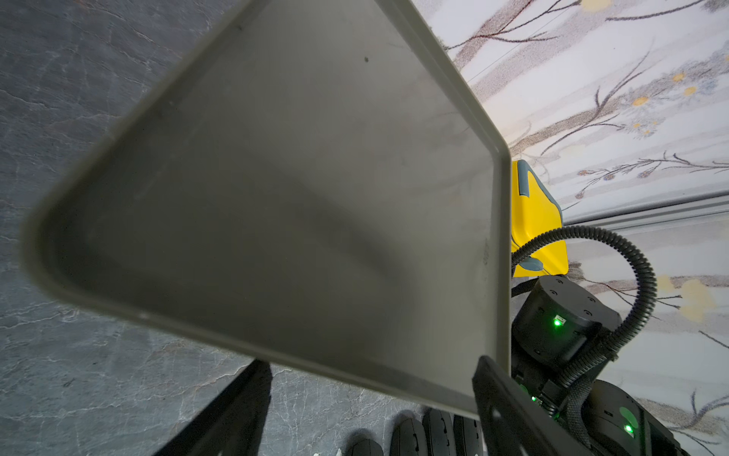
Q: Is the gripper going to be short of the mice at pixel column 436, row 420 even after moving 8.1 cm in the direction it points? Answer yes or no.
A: yes
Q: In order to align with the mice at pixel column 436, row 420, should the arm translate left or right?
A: right
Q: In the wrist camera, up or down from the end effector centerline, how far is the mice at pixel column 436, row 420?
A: down by 33.1 cm
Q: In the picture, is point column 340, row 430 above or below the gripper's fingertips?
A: below
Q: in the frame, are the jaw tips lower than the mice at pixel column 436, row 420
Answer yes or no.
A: no
